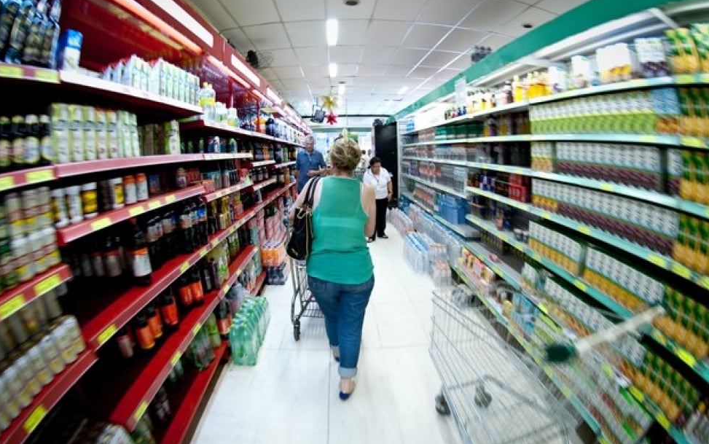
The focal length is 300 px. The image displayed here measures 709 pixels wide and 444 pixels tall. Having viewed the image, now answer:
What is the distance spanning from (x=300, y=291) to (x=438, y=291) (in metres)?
1.56

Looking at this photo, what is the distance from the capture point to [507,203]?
2.73 meters

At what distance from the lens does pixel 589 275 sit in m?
1.91

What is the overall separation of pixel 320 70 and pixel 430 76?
10.5ft

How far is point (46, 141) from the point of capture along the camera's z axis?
40.8 inches

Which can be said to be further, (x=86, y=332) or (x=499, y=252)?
(x=499, y=252)

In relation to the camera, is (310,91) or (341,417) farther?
(310,91)

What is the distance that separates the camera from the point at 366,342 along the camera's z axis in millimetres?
2761

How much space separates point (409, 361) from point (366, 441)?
809mm

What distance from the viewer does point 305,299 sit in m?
3.34

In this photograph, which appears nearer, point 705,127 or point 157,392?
point 705,127

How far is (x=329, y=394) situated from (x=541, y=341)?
143 cm

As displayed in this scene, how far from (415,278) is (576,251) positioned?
2.34m

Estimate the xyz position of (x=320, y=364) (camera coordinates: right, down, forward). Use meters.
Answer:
(-0.28, 1.16, 2.45)

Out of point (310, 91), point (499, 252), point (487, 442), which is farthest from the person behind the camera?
point (310, 91)

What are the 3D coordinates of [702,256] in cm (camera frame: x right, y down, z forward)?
(149, 15, 132)

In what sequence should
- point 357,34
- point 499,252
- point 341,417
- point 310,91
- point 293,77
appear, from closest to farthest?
1. point 341,417
2. point 499,252
3. point 357,34
4. point 293,77
5. point 310,91

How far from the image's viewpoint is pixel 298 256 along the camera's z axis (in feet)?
6.46

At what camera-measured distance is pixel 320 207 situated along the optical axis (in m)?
1.85

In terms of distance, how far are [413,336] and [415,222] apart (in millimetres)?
3332

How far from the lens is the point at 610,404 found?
1587 millimetres

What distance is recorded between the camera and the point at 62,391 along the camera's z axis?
100 centimetres

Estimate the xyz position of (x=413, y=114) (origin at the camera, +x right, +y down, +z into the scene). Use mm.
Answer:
(1306, -2408, 6688)
